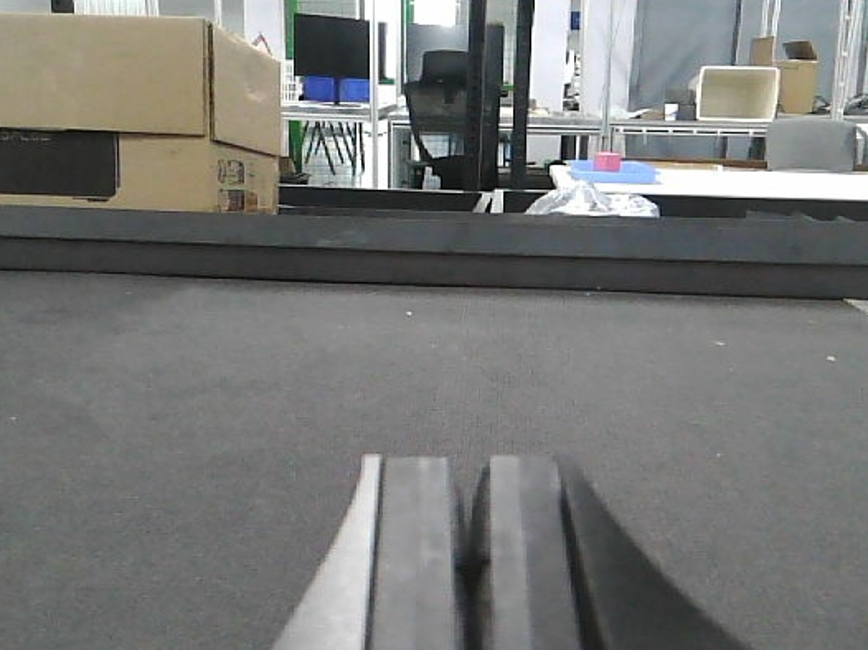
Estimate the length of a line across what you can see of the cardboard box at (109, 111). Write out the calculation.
True size ≈ 21.0 cm
Edge pixels: (108, 205), (112, 17)
Apparent size = √((112 - 108)² + (205 - 17)²) = 188 px
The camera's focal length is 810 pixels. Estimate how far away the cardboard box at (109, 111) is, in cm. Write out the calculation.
Depth = focal length × true size / apparent size = 810 × 21.0 / 188 = 90.5 cm
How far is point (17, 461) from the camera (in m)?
0.51
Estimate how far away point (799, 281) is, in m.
0.90
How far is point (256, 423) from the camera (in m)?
0.57
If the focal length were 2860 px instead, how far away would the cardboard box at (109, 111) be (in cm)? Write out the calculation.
Depth = focal length × true size / apparent size = 2860 × 21.0 / 188 = 319.5 cm
